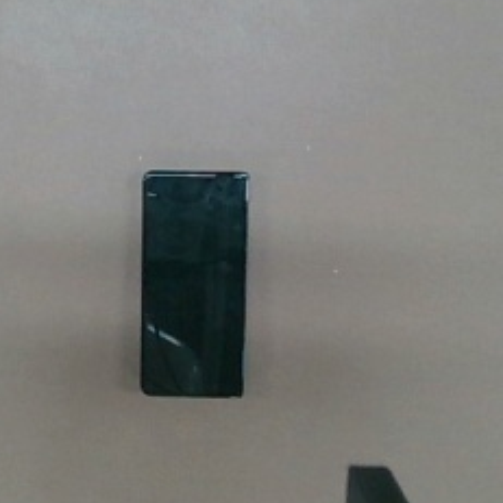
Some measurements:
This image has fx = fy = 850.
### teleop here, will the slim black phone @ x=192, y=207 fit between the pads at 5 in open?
yes

